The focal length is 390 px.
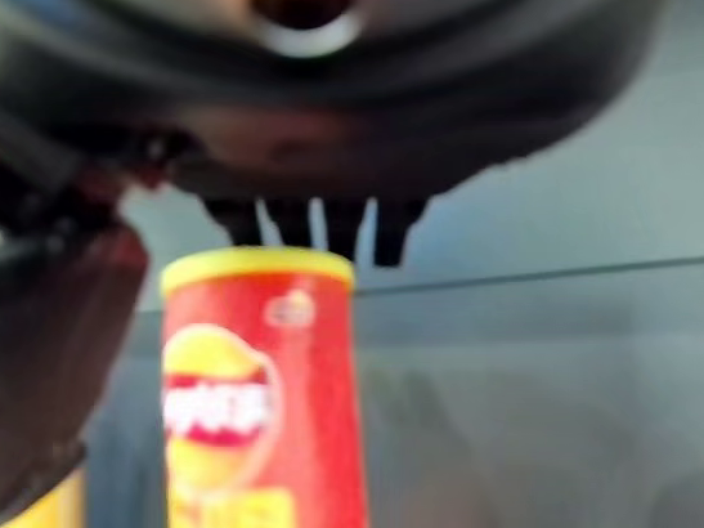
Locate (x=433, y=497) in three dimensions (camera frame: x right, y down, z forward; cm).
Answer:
(5.3, 15.4, 25.5)

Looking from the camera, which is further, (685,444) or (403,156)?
(685,444)

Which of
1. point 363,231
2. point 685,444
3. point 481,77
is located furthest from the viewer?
point 363,231

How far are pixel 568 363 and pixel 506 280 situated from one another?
0.061m

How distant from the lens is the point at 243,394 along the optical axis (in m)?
0.120

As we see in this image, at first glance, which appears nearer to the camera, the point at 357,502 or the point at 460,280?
the point at 357,502

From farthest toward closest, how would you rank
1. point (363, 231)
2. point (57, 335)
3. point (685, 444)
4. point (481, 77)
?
point (363, 231) → point (685, 444) → point (57, 335) → point (481, 77)

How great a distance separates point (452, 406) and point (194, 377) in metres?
0.189

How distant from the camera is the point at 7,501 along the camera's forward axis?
0.126m

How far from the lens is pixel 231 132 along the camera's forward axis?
5.8 centimetres

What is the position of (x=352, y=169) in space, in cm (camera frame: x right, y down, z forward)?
(0.0, -1.7, 7.1)

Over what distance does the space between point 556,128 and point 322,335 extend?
94 millimetres

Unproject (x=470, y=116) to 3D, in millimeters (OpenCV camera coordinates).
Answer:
(17, -21, 56)

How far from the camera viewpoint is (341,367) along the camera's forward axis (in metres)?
0.137

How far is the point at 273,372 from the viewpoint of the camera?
0.122 meters

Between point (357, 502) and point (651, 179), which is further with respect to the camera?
point (651, 179)

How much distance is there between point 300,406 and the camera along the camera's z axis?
12.2 cm

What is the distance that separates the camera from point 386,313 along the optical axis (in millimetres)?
285

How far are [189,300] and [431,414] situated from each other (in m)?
0.195

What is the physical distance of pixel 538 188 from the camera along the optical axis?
26.0 cm

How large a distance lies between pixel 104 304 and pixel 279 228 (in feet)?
0.189

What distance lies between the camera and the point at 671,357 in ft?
0.726

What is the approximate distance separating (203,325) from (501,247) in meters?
0.204
